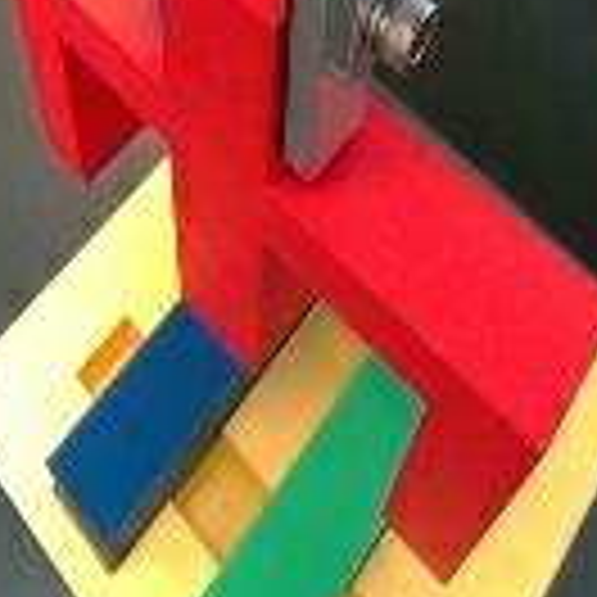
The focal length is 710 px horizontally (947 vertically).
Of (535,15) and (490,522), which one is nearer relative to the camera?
(490,522)

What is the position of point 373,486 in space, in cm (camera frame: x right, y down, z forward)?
(2.8, 5.4, 28.7)

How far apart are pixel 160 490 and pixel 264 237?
15.6 centimetres

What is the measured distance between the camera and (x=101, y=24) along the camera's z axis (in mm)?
159

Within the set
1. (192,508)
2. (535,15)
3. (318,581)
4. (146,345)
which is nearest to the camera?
(318,581)

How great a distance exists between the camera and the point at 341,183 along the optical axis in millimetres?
146

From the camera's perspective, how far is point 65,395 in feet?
1.03

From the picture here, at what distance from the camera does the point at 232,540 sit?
1.065 feet

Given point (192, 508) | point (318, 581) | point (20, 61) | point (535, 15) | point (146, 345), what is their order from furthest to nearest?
1. point (20, 61)
2. point (535, 15)
3. point (192, 508)
4. point (146, 345)
5. point (318, 581)

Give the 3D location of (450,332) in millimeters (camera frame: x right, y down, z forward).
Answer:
(27, 4, 135)

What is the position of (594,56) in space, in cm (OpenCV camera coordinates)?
(14.9, -9.2, 36.8)

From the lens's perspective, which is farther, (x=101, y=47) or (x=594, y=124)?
(x=594, y=124)

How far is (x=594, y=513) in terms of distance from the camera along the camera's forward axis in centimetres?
37.9

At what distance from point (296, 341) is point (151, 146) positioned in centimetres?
15.6

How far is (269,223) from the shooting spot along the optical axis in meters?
0.15

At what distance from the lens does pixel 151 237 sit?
1.140 ft

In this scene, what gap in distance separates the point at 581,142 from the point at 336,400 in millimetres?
193

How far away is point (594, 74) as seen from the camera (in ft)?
1.22

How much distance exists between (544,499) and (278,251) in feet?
0.69

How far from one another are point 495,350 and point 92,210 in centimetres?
32.2

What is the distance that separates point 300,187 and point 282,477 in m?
0.15

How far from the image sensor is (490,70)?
41.4cm

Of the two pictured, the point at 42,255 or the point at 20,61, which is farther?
the point at 20,61
